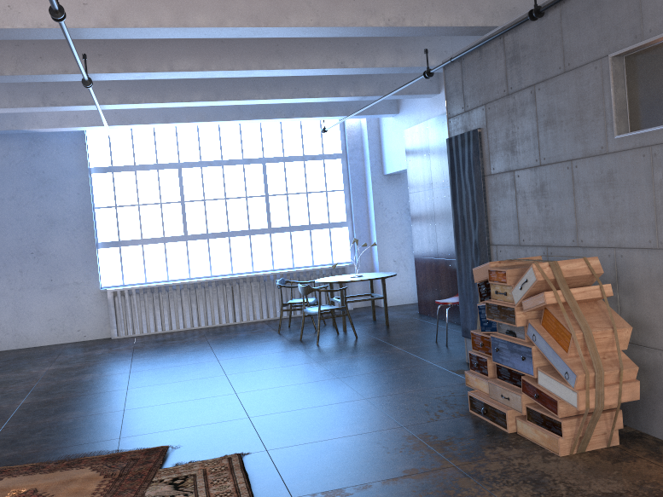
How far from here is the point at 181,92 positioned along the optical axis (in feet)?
33.9

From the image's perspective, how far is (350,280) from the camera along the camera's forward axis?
1156 cm

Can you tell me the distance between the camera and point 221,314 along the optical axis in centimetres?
1383

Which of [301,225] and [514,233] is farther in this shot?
[301,225]

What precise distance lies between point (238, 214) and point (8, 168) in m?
3.91

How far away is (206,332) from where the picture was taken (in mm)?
13143

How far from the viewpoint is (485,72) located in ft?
23.7

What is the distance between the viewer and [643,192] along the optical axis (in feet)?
16.5

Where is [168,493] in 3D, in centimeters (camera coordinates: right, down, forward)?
(-105, 159, 503)

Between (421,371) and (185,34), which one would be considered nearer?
(185,34)

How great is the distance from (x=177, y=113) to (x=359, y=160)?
3.82 meters

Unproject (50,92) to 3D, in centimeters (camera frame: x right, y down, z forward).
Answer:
(-357, -200, 996)

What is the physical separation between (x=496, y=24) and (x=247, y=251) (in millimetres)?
7994

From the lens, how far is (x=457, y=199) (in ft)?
26.6

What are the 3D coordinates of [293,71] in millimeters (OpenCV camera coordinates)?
(-430, -2043, 8746)

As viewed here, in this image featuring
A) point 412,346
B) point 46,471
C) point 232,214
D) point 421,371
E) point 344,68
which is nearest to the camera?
point 46,471

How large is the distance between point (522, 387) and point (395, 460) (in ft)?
3.53

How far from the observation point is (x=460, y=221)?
26.6 feet

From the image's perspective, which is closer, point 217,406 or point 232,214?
point 217,406

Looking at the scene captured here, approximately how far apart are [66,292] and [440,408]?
8856 millimetres

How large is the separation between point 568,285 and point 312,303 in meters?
7.35

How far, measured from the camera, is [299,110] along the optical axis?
12672 millimetres

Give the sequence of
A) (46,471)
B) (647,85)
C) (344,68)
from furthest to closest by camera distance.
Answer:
(344,68) > (46,471) > (647,85)
